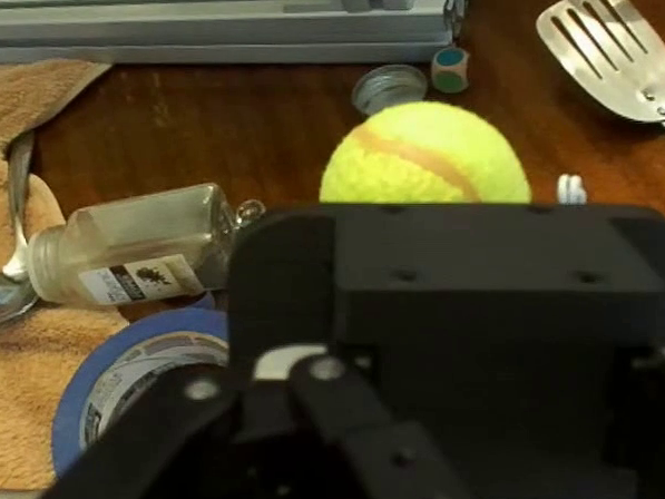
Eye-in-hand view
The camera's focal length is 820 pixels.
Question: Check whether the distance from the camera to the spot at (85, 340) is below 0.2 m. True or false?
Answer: false

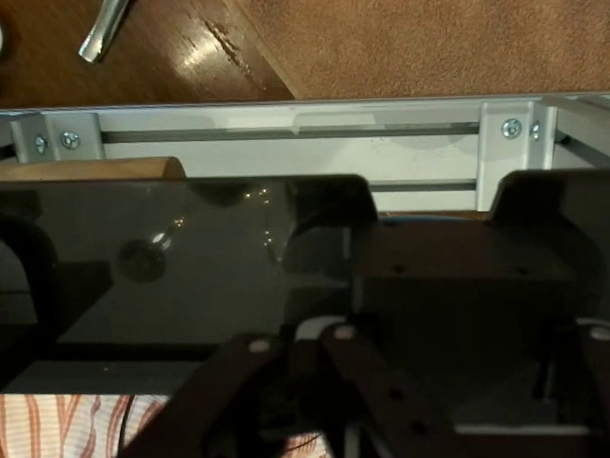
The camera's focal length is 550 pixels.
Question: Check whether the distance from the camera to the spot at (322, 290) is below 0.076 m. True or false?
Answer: false

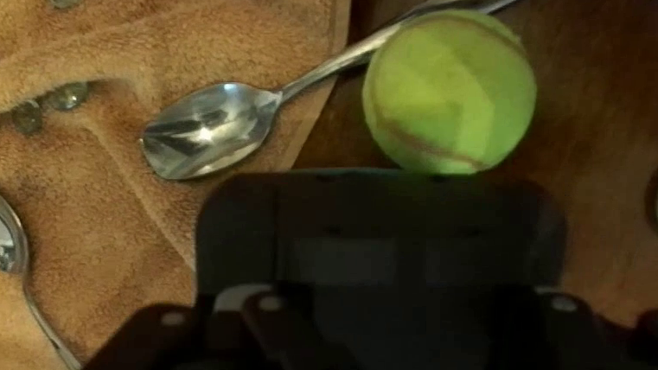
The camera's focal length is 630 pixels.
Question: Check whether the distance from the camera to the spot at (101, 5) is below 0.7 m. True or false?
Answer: true

